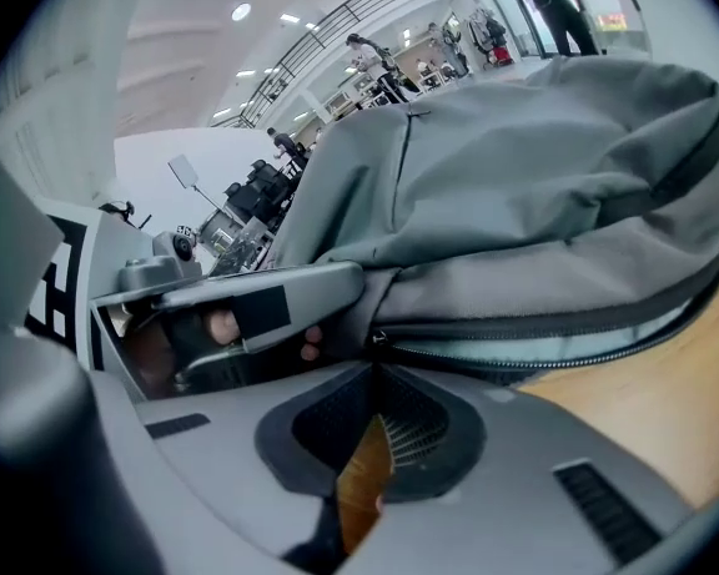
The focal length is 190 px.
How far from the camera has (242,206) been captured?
2.631 metres

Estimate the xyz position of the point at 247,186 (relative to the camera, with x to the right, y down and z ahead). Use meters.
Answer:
(-1.966, -1.692, 2.766)

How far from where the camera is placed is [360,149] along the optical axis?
198 mm

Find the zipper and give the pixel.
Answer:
(561, 328)

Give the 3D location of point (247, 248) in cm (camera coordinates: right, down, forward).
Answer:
(-82.8, -27.1, 128.0)

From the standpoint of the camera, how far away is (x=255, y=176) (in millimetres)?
2868

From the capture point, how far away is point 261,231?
1.390m

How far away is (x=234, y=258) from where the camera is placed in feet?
3.927

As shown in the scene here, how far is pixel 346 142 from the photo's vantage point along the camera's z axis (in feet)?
0.648

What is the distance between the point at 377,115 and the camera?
18.6cm

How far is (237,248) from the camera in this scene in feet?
4.001
